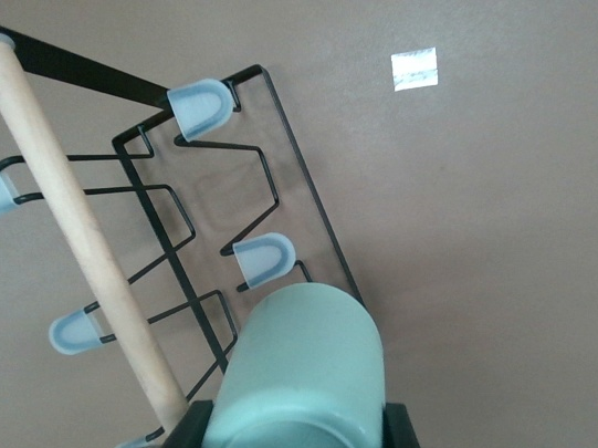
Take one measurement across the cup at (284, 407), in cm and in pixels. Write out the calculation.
Physical size ≈ 5.2 cm
Edge pixels: (214, 407), (383, 407)
Size in pixels = 383 - 214 = 169 px
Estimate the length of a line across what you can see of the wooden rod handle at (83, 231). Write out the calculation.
Physical size ≈ 1.2 cm
Edge pixels: (67, 240), (98, 224)
Size in pixels = √((98 - 67)² + (240 - 224)²) = 35 px
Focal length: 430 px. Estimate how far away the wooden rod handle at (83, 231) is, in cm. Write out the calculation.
Depth = focal length · physical size / size in pixels = 430 · 1.2 / 35 = 14.7 cm
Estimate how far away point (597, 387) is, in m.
0.329
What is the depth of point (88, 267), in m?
0.151
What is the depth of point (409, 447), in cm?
12.3
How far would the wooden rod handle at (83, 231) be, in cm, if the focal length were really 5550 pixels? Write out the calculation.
Depth = focal length · physical size / size in pixels = 5550 · 1.2 / 35 = 190.3 cm
